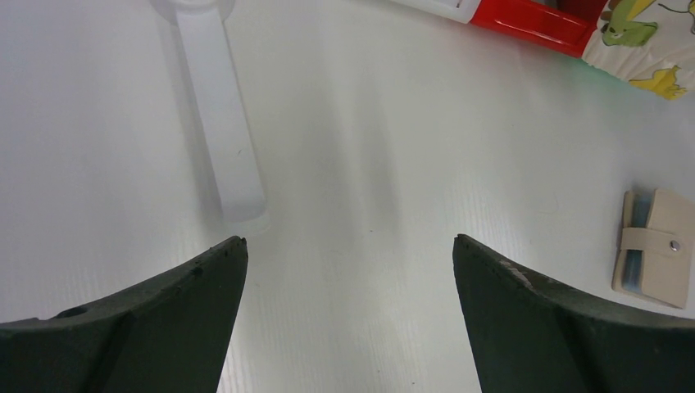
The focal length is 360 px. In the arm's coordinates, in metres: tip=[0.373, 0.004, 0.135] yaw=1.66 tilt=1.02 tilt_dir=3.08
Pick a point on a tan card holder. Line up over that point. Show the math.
Tan card holder: at (652, 265)
Spot straight below the gripper: (311, 241)
Gap right in the image ~ 0.321 m
Gap up in the image ~ -0.025 m
Image right, in the arm's axes = (cos(yaw), sin(yaw)) = (cos(1.66), sin(1.66)) = (-0.089, 0.996)
Image up, in the arm's axes = (-sin(yaw), cos(yaw)) = (-0.996, -0.089)
Move = gap right * image right + gap up * image up = 0.321 * (-0.089, 0.996) + (-0.025) * (-0.996, -0.089) = (-0.004, 0.322) m
Target = tip + move = (0.373, 0.004) + (-0.004, 0.322) = (0.369, 0.326) m
Distance to move = sqrt((-0.004)**2 + 0.322**2) = 0.322 m
Lined up to begin with (within 0.02 m)? 0.322 >= 0.02, so no
